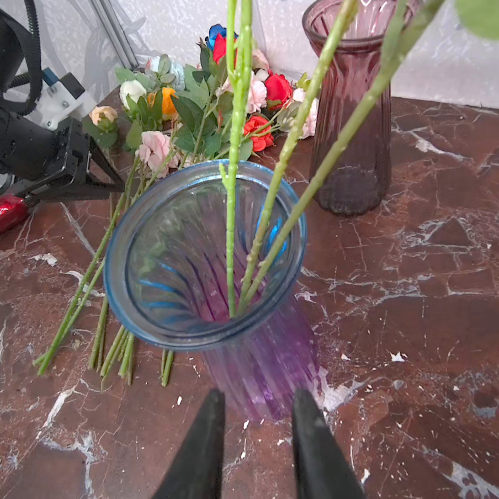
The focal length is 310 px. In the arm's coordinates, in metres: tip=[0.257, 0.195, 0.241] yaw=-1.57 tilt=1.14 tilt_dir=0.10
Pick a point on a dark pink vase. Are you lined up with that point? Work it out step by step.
Dark pink vase: pixel (358, 180)
Where the gripper would land if it went straight down: (304, 457)
Error right in the image: about 0.093 m
Error up in the image: about 0.242 m
Image right, in the arm's axes = (cos(yaw), sin(yaw)) = (cos(-1.57), sin(-1.57)) = (0.001, -1.000)
Image up, in the arm's axes = (-sin(yaw), cos(yaw)) = (1.000, 0.001)
Move = error right * image right + error up * image up = 0.093 * (0.001, -1.000) + 0.242 * (1.000, 0.001) = (0.242, -0.093) m
Target = tip + move = (0.257, 0.195) + (0.242, -0.093) = (0.499, 0.102) m
Distance to move = sqrt(0.242^2 + (-0.093)^2) = 0.259 m
Lined up (within 0.02 m)? 0.259 >= 0.02, so no
